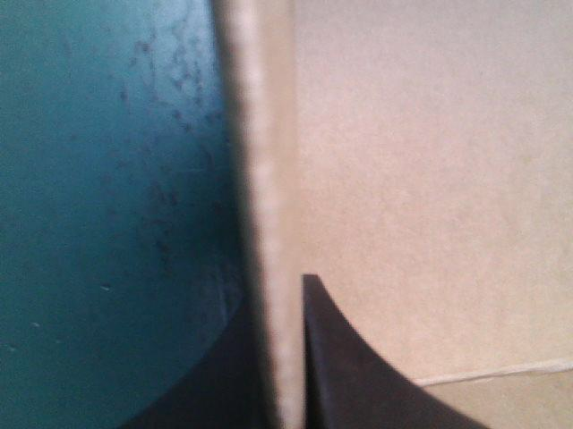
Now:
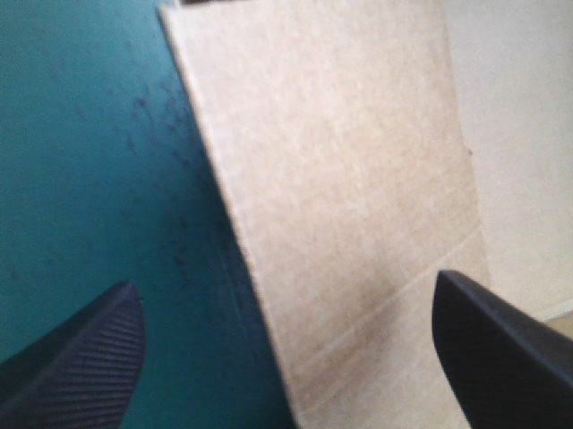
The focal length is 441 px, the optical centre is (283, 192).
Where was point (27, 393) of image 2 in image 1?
on the gripper
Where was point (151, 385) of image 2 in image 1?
[106, 391]
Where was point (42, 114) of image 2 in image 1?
[20, 42]
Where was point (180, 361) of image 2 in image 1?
[145, 366]
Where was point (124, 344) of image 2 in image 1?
on the gripper
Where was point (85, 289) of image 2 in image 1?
[42, 264]
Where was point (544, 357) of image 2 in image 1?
on the gripper
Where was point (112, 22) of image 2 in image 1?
out of view
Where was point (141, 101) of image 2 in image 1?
[145, 45]
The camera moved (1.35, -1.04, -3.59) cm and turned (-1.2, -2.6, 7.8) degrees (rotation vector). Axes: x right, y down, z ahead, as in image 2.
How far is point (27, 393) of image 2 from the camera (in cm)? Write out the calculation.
Match in image 1: it moves with the camera, so can't triangulate
Depth by eye ≈ 6.9 cm
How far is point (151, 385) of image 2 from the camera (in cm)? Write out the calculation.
Match in image 1: (106, 391)
Lens distortion: small
Corrected for the turn = (106, 391) rotated by (1.2, 2.6, -7.8) degrees = (157, 397)
Shift in y = 397 - 385 = 12 px
Pixels from centre = 397 - 192 = 205 px
Depth = (focal length × move down - pixels from centre × move ahead) / shift = (441 × (-1.04) - 205 × (-3.59)) / 12 = (-458.64 - (-735.95)) / 12 = 277.31 / 12 = 23.1 cm
